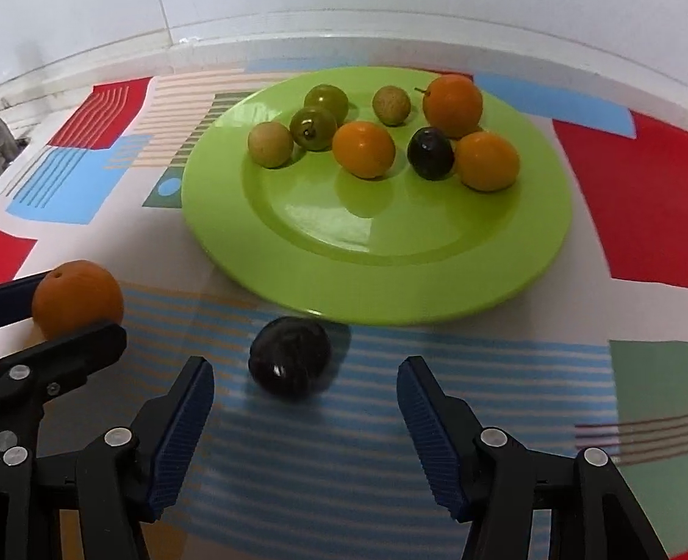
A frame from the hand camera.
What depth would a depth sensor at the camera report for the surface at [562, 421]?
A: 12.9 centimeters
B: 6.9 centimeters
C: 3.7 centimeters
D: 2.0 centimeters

A

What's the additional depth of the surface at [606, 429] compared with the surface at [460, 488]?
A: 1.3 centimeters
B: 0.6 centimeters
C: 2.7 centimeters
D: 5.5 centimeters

D

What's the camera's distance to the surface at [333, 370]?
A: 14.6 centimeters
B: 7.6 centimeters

A

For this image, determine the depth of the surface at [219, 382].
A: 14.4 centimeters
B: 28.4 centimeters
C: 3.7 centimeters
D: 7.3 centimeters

A

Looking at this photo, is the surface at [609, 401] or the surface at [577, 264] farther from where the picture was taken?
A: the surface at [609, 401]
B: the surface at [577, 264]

B

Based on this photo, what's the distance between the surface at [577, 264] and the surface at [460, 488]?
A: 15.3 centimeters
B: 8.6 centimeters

A

